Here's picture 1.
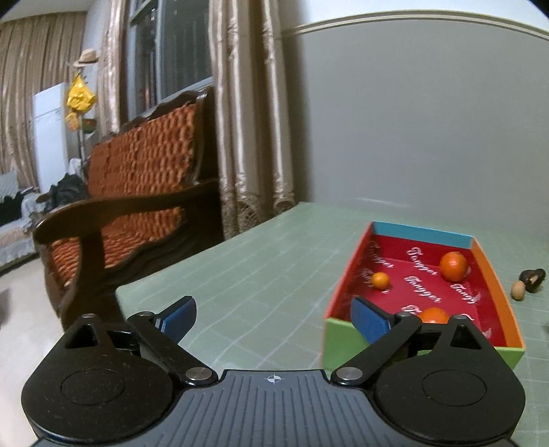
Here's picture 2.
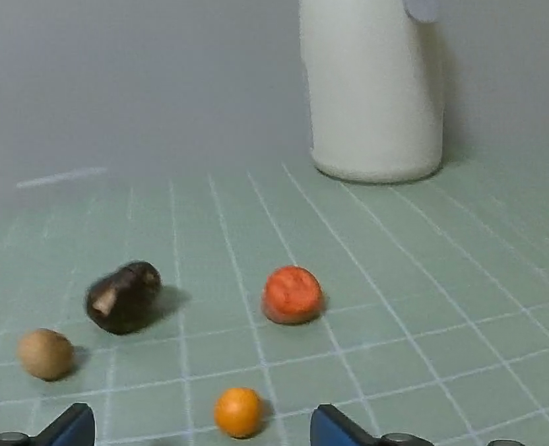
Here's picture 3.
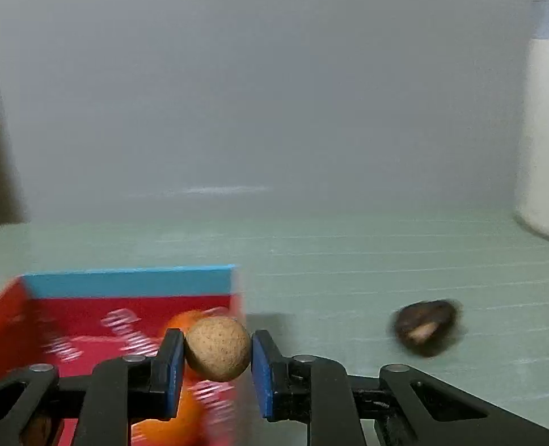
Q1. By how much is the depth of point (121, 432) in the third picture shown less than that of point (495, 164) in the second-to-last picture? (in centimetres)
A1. 41 centimetres.

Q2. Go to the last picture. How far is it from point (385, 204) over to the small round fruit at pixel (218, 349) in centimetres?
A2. 45 centimetres.

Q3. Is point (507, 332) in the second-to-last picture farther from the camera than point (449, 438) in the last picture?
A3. Yes.

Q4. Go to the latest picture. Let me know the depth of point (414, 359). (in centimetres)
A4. 26 centimetres.

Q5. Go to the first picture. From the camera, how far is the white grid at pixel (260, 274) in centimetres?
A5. 35 centimetres.

